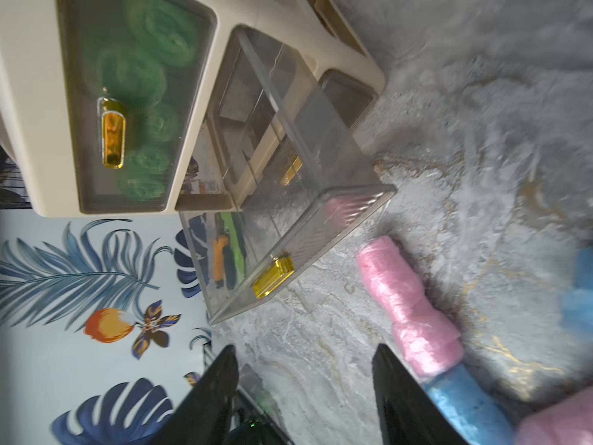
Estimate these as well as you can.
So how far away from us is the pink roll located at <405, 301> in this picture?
Estimated at 19.6 centimetres.
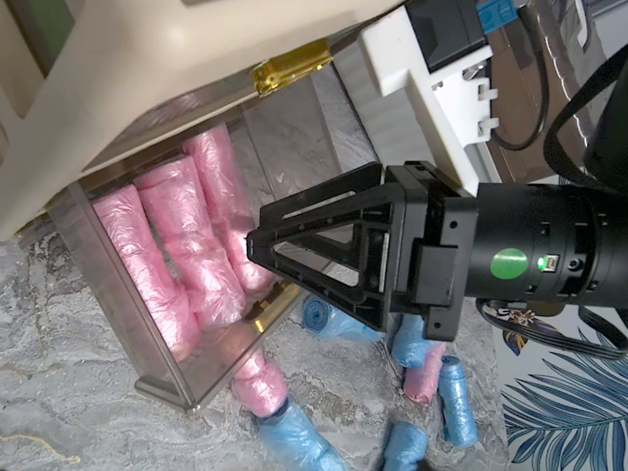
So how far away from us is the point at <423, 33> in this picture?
Estimated at 21.8 centimetres.
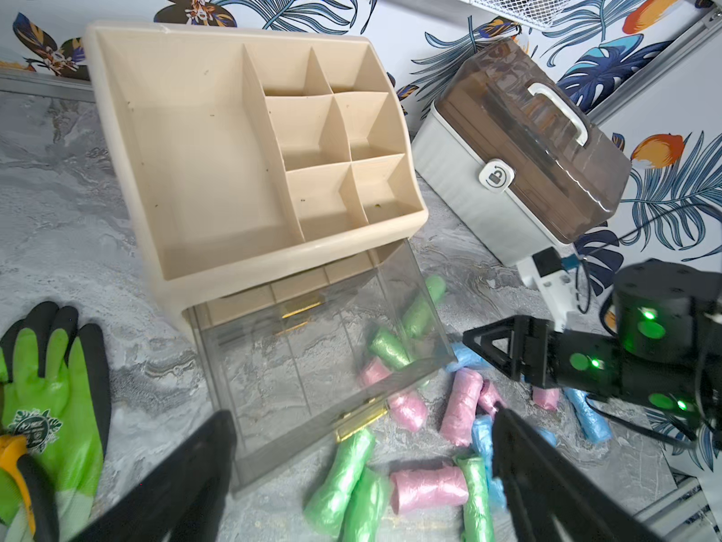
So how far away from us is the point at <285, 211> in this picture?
Estimated at 23.0 centimetres.
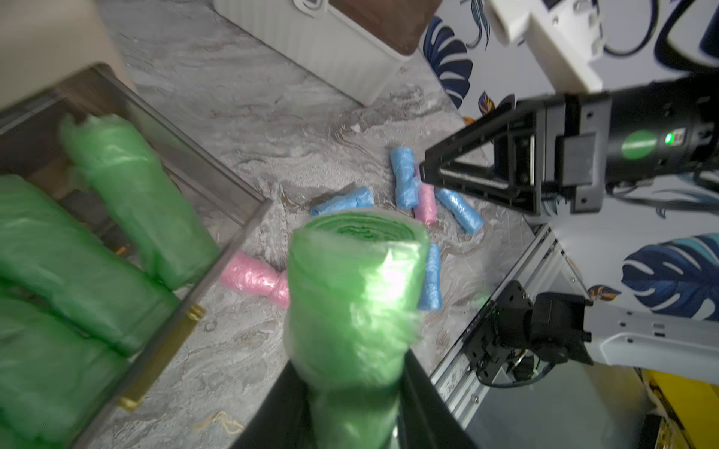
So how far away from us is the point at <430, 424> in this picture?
Estimated at 6.0 centimetres.
